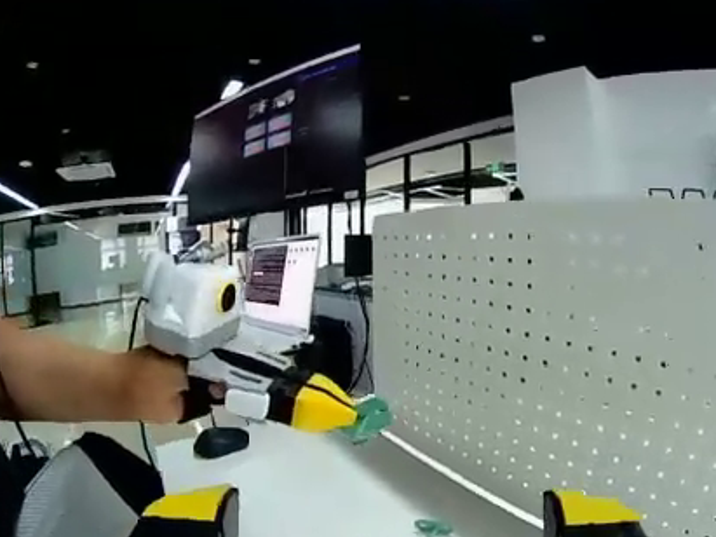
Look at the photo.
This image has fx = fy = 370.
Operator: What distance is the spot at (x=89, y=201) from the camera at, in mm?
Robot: 4800 mm
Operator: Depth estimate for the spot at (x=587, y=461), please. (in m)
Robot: 0.281 m
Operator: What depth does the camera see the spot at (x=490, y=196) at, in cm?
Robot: 387.8 cm
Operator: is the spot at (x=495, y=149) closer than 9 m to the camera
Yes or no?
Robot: yes
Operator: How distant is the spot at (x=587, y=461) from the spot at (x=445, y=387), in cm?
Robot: 22.1 cm
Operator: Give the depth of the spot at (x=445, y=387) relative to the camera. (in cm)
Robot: 46.7 cm
